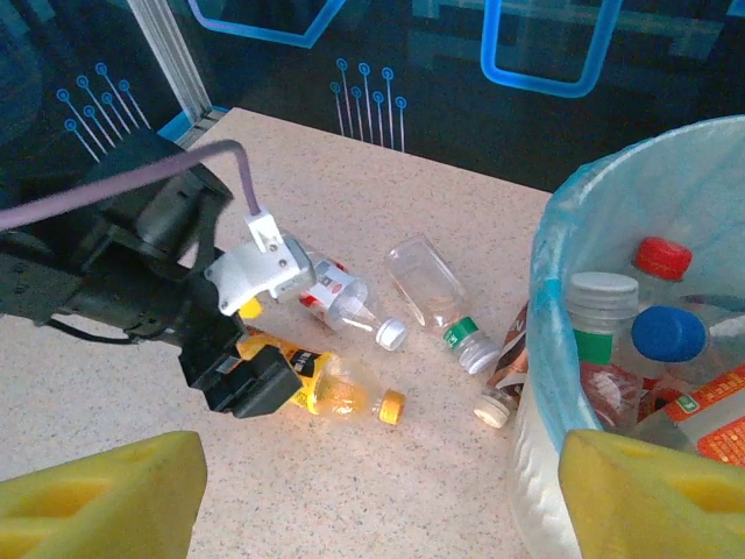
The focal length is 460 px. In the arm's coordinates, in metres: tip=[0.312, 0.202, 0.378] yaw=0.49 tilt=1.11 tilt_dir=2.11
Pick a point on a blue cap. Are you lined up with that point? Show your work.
Blue cap: at (668, 334)
Spot straight below the gripper: below the image
Offset right in the image ≈ 0.144 m
Offset up in the image ≈ 0.096 m
Image right, in the arm's axes = (cos(yaw), sin(yaw)) = (cos(0.49), sin(0.49)) = (0.882, 0.471)
Image up, in the arm's axes = (-sin(yaw), cos(yaw)) = (-0.471, 0.882)
Move = offset right × image right + offset up × image up = 0.144 × (0.882, 0.471) + 0.096 × (-0.471, 0.882) = (0.082, 0.152) m
Target = tip + move = (0.312, 0.202) + (0.082, 0.152) = (0.394, 0.354) m
Distance to move = √(0.082² + 0.152²) = 0.173 m
Lined up (within 0.02 m)? 0.173 ≥ 0.02, so no
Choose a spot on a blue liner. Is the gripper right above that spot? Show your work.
Blue liner: at (673, 185)
Spot straight below the gripper: below the image
Offset right in the image ≈ 0.165 m
Offset up in the image ≈ 0.177 m
Image right, in the arm's axes = (cos(yaw), sin(yaw)) = (cos(0.49), sin(0.49)) = (0.882, 0.471)
Image up, in the arm's axes = (-sin(yaw), cos(yaw)) = (-0.471, 0.882)
Move = offset right × image right + offset up × image up = 0.165 × (0.882, 0.471) + 0.177 × (-0.471, 0.882) = (0.062, 0.234) m
Target = tip + move = (0.312, 0.202) + (0.062, 0.234) = (0.374, 0.436) m
Distance to move = √(0.062² + 0.234²) = 0.242 m
Lined up (within 0.02 m)? 0.242 ≥ 0.02, so no
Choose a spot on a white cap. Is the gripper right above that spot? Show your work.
White cap: at (391, 334)
Spot straight below the gripper: below the image
Offset right in the image ≈ -0.014 m
Offset up in the image ≈ 0.217 m
Image right, in the arm's axes = (cos(yaw), sin(yaw)) = (cos(0.49), sin(0.49)) = (0.882, 0.471)
Image up, in the arm's axes = (-sin(yaw), cos(yaw)) = (-0.471, 0.882)
Move = offset right × image right + offset up × image up = -0.014 × (0.882, 0.471) + 0.217 × (-0.471, 0.882) = (-0.115, 0.185) m
Target = tip + move = (0.312, 0.202) + (-0.115, 0.185) = (0.197, 0.387) m
Distance to move = √((-0.115)² + 0.185²) = 0.218 m
Lined up (within 0.02 m)? 0.218 ≥ 0.02, so no
